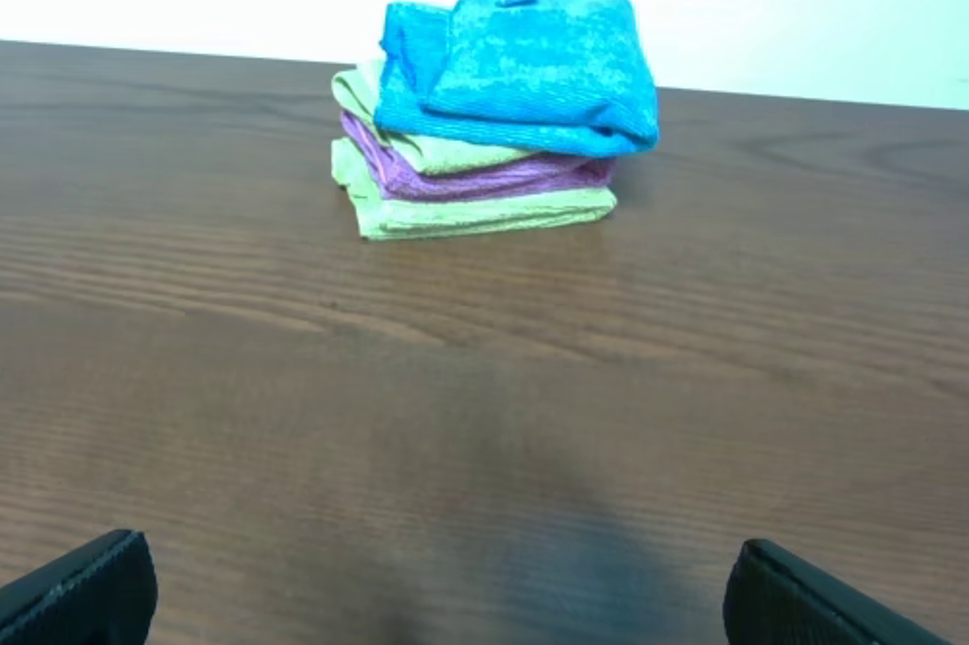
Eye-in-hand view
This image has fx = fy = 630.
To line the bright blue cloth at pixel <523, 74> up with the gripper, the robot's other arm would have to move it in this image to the left.
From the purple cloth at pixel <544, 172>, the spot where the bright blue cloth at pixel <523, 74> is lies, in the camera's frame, 1.7 centimetres to the left, 4.2 centimetres up and 3.4 centimetres back.
